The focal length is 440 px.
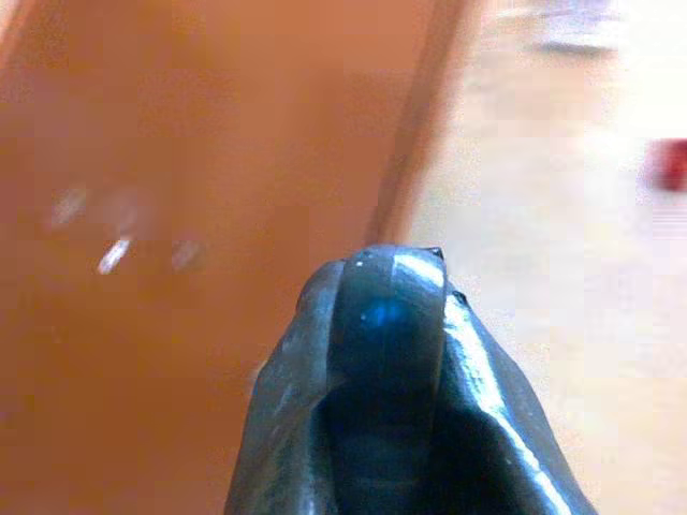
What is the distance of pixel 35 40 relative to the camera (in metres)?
0.876

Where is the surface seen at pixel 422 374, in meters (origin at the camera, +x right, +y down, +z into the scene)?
(0.010, 0.016, 0.057)

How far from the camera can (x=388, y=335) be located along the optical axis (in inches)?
2.23

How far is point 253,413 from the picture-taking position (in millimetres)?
65

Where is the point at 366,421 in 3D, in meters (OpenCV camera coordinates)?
(0.003, 0.023, 0.057)

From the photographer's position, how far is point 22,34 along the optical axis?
2.879 feet

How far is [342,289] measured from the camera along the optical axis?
2.50 inches

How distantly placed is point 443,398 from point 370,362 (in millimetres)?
11

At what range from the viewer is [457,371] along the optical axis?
0.060 metres

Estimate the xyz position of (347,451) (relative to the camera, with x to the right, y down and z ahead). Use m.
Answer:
(0.001, 0.027, 0.058)

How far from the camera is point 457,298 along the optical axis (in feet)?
0.235

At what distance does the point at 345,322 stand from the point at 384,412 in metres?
0.013

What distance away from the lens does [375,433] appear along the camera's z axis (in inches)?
2.25

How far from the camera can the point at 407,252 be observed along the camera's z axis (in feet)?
0.221
